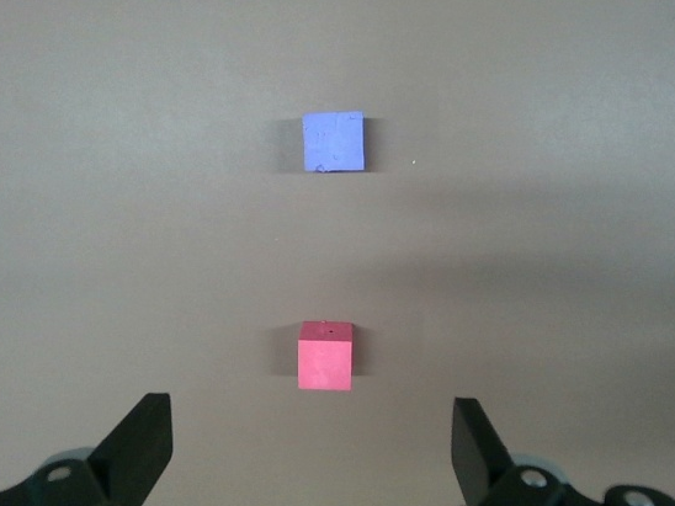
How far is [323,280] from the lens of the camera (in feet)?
1.885

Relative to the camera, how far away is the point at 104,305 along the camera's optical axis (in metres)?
0.585

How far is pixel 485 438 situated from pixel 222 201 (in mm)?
479

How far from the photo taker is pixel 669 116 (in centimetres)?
53.1

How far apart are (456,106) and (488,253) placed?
6.86 inches

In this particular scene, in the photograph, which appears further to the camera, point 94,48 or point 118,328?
point 118,328

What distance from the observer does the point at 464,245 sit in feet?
1.849

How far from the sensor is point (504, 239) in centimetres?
56.1

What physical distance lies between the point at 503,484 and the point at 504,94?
19.87 inches

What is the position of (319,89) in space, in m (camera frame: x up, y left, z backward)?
(0.184, 0.020, -0.531)

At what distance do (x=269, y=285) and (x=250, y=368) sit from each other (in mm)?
111

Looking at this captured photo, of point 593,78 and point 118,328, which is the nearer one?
point 593,78

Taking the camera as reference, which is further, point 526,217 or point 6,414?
point 6,414

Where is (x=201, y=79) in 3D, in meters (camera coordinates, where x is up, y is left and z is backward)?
(0.195, 0.152, -0.531)

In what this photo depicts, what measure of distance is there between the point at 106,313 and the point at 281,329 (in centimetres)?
21.6

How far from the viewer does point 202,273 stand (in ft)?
1.887

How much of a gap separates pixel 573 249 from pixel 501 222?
93 millimetres

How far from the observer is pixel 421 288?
1.886ft

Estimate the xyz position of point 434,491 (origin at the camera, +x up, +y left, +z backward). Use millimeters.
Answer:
(-315, -127, -629)

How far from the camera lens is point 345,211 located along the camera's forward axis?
55.7 centimetres

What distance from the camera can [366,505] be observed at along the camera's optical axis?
635 mm
